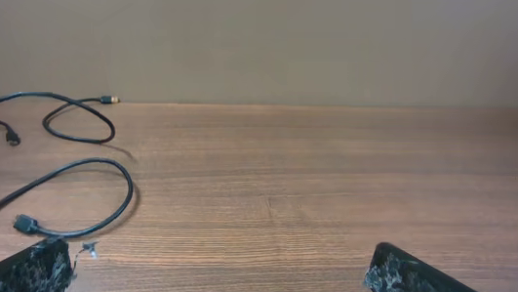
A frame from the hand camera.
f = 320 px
Operator: Where does the plug at 26,225 sit laterally compared with the fingertips? No need to be exact. Reply in plain English.
Robot: About 8 inches to the left, I think.
Operator: How far ahead of your fingertips is the plug at 26,225, counting only the way the gripper faces? No need to be exact. Reply in plain English.
Robot: Around 7 inches forward.
